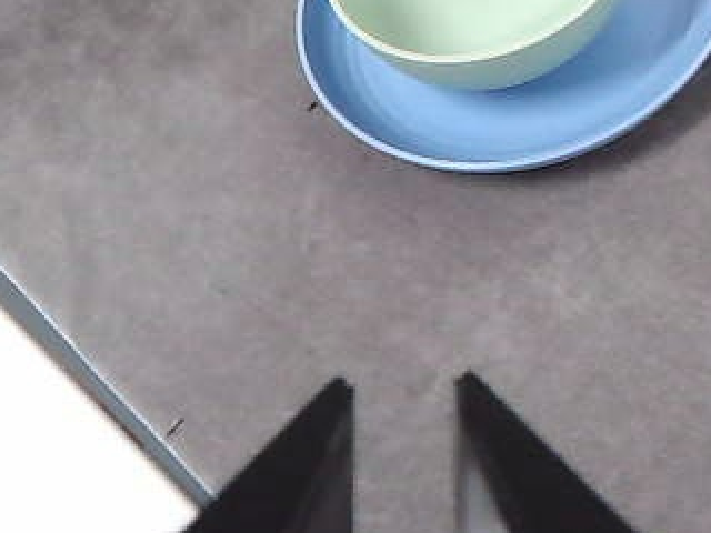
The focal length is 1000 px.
Along the camera's viewing axis, the spot at pixel (636,312) is 373 mm out.
Of the spot at pixel (574,207) and the spot at pixel (89,154), the more distant from the viewpoint is the spot at pixel (89,154).
The straight-line distance between the spot at pixel (574,207) and the plate near (674,18) is 94 mm.
